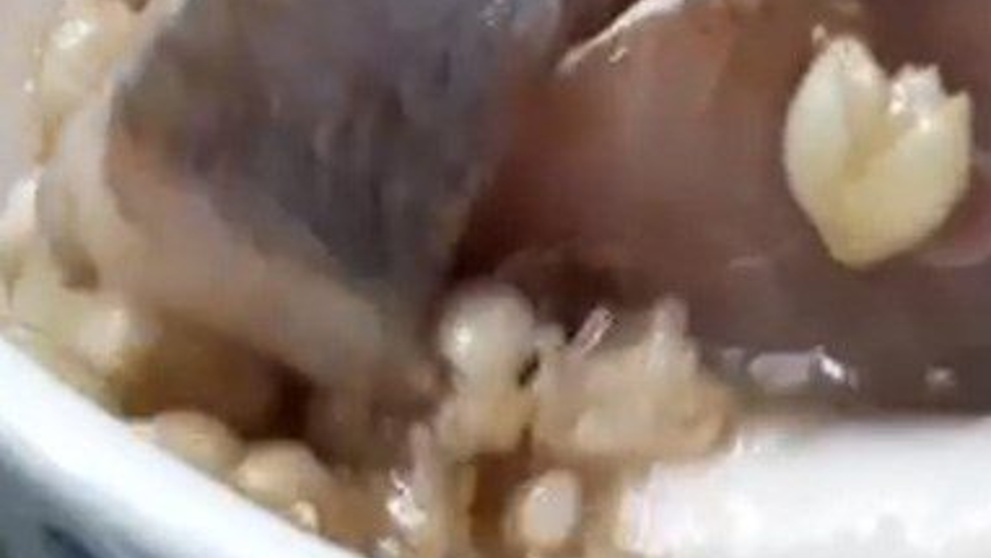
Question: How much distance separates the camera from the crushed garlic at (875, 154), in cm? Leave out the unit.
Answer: 32.1

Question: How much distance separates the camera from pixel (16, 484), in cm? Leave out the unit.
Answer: 27.7

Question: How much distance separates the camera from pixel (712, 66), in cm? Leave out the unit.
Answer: 32.3

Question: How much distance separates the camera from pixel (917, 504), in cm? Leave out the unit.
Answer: 31.7

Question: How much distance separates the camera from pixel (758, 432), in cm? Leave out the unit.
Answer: 32.7

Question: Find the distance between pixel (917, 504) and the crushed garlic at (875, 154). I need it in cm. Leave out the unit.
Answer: 2.3

